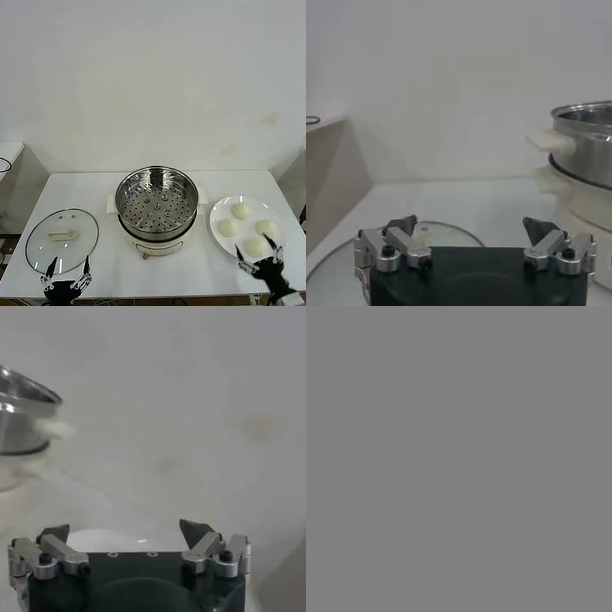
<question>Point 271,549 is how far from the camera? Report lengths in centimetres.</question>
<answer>70.2 cm</answer>
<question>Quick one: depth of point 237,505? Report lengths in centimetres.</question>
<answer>66.3 cm</answer>
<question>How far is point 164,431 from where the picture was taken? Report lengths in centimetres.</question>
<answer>56.0 cm</answer>
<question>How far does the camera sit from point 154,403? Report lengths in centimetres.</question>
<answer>54.0 cm</answer>
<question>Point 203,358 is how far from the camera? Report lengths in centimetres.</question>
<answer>54.0 cm</answer>
